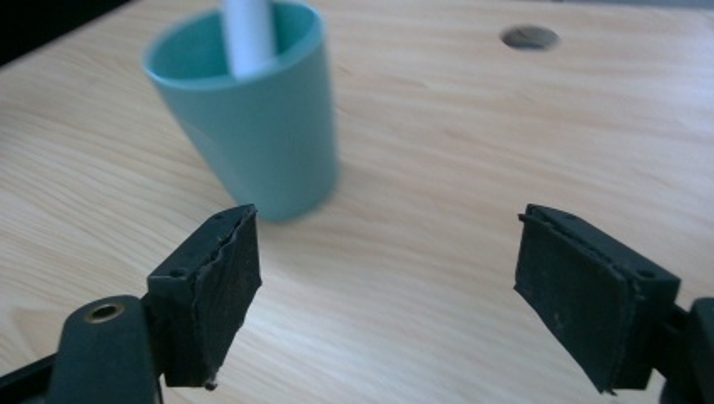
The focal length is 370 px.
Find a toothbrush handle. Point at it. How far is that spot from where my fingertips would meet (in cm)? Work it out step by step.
Where the fingertips would meet: pixel (385, 223), depth: about 11.2 cm
Toothbrush handle: pixel (246, 34), depth: about 19.3 cm
Forward = object depth - fingertip depth = 19.3 - 11.2 = 8.1 cm
Right of the fingertips: about -6.7 cm
Down from the fingertips: about -9.5 cm
Distance = sqrt(forward^2 + right^2 + down^2) = sqrt(8.1^2 + (-6.7)^2 + (-9.5)^2) = 14.2 cm
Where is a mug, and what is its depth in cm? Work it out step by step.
Location: (256, 127)
Edge pixels: (180, 124), (332, 104)
Apparent size = sqrt((332 - 180)^2 + (124 - 104)^2) = 153 px
Actual size: about 7.6 cm
Depth = focal length * actual size / apparent size = 370 * 7.6 / 153 = 18.4 cm
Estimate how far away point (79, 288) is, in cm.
21.0
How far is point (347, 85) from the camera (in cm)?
32.0
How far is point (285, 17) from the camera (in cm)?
19.9
